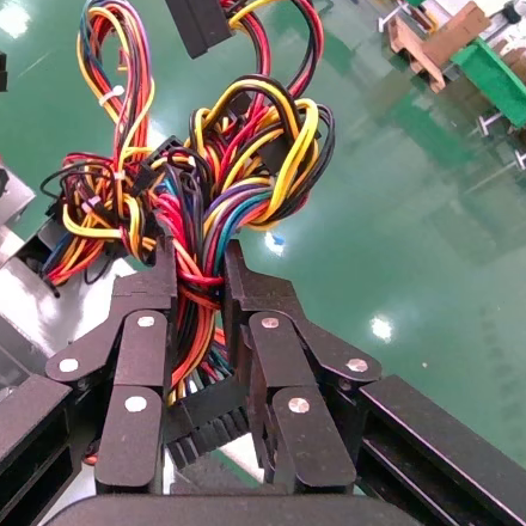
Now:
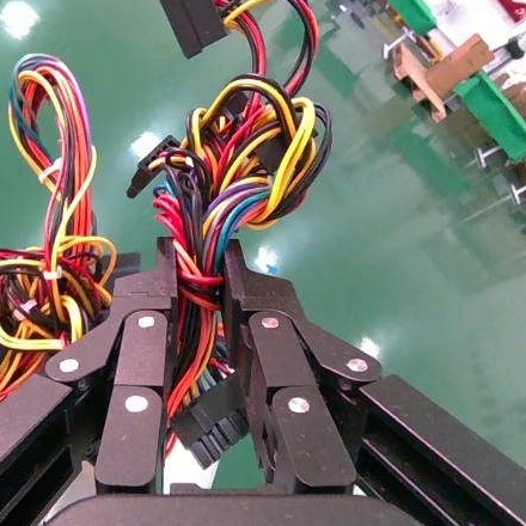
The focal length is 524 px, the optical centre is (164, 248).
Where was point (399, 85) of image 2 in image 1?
[396, 58]
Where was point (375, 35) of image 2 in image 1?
[370, 9]
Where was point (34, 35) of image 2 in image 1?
[33, 29]
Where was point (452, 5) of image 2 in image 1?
out of view
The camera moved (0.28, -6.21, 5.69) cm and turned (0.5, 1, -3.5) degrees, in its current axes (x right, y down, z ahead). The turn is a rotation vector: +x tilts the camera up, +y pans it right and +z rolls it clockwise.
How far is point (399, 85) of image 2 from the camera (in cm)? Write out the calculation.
Match in image 1: (396, 58)
Lens distortion: small
Corrected for the turn = (396, 58) rotated by (-0.5, -1, 3.5) degrees = (395, 79)
Disparity in y = 79 - 85 = -6 px, too small to triangulate
Depth ≈ 442.6 cm
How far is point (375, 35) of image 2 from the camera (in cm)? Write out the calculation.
Match in image 1: (370, 9)
Lens distortion: small
Corrected for the turn = (370, 9) rotated by (-0.5, -1, 3.5) degrees = (373, 29)
Disparity in y = 29 - 35 = -6 px, too small to triangulate
Depth ≈ 447.8 cm
